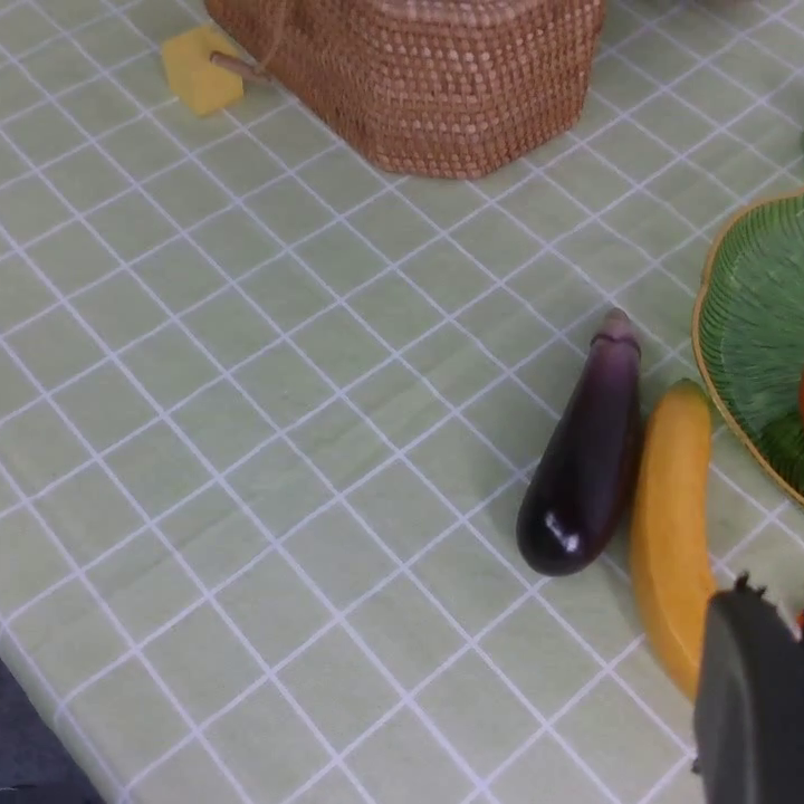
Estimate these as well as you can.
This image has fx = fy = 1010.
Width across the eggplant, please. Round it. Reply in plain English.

My estimate is 0.04 metres.

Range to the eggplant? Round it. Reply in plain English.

The depth is 0.47 metres.

